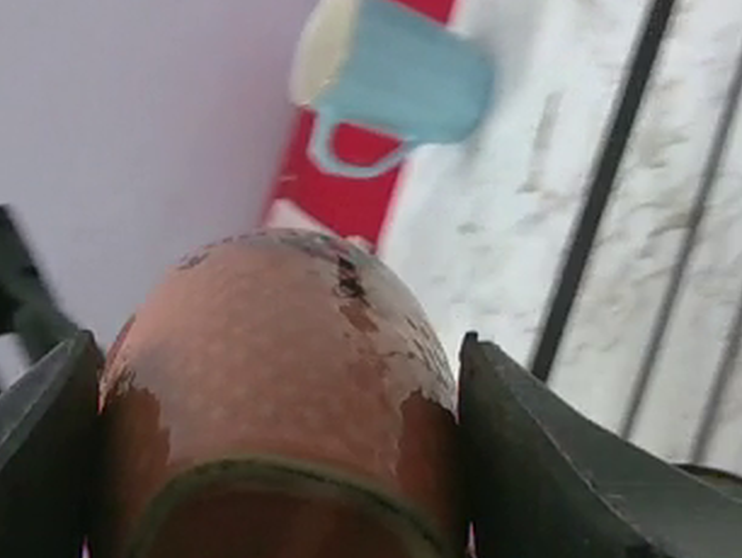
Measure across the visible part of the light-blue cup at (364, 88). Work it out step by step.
Actual span ≈ 12.3 cm
Edge pixels: (297, 56), (467, 137)
Apparent span = √((467 - 297)² + (137 - 56)²) = 188 px
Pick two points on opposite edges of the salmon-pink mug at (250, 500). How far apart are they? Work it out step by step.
Actual span ≈ 4.6 cm
Edge pixels: (104, 489), (466, 518)
Apparent span = √((466 - 104)² + (518 - 489)²) = 363 px
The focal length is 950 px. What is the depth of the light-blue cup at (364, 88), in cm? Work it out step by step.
Depth = focal length · actual span / apparent span = 950 · 12.3 / 188 = 62.2 cm
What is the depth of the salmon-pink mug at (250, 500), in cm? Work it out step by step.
Depth = focal length · actual span / apparent span = 950 · 4.6 / 363 = 12.0 cm
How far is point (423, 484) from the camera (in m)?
0.117
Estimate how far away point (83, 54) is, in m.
0.844
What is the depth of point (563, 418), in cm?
10.7
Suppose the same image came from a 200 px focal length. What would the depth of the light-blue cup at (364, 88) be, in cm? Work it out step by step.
Depth = focal length · actual span / apparent span = 200 · 12.3 / 188 = 13.1 cm
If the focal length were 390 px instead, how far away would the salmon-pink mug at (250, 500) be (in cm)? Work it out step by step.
Depth = focal length · actual span / apparent span = 390 · 4.6 / 363 = 4.9 cm
